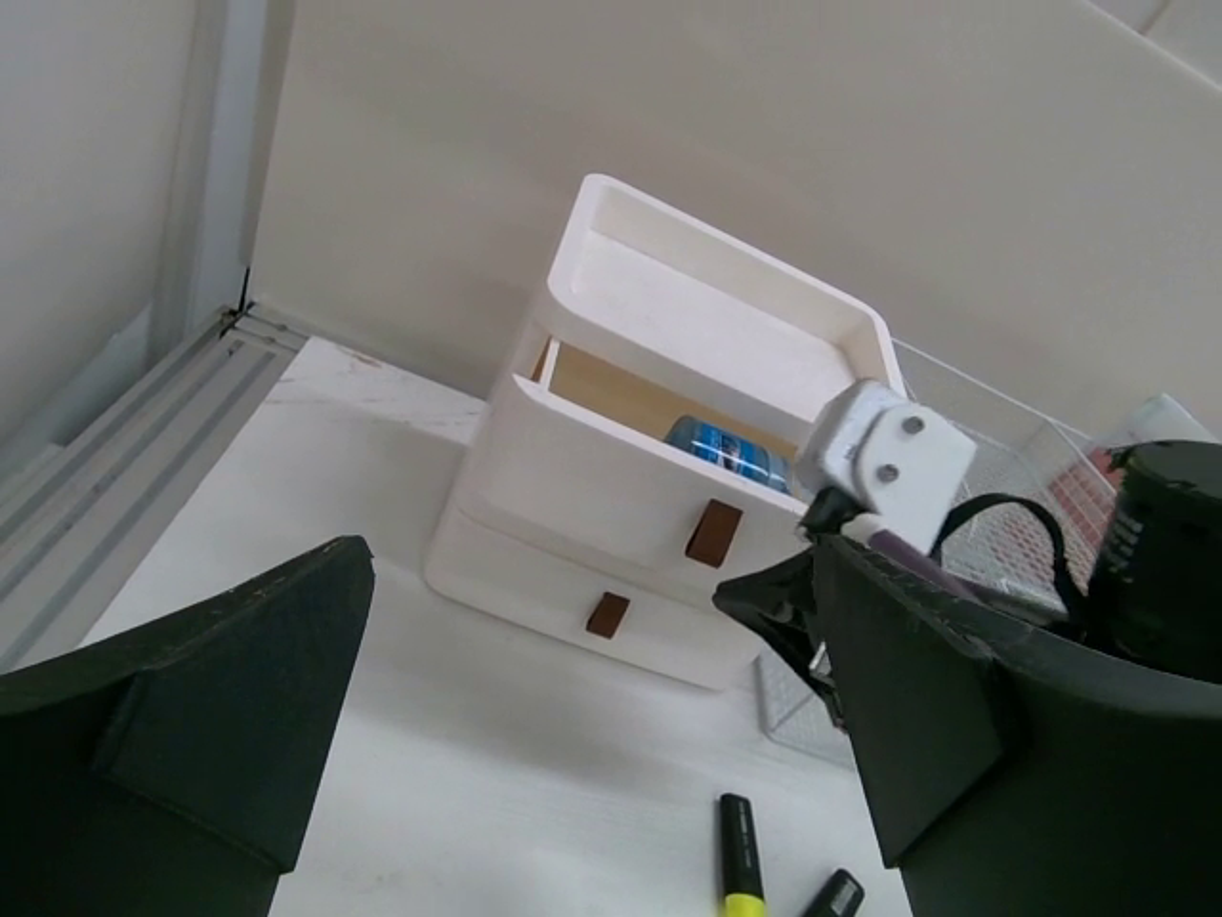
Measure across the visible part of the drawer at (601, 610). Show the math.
Actual size ~ 26.0 cm
Opposite edges: (431, 543), (743, 667)
Size in pixels = sqrt((743 - 431)**2 + (667 - 543)**2) = 336 px
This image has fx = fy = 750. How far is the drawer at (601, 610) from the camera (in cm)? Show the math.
Distance = focal length * actual size / size in pixels = 750 * 26.0 / 336 = 58.0 cm
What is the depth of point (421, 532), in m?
0.60
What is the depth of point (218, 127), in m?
0.71
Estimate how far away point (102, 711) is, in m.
0.07
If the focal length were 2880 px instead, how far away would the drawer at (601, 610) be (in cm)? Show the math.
Distance = focal length * actual size / size in pixels = 2880 * 26.0 / 336 = 222.9 cm
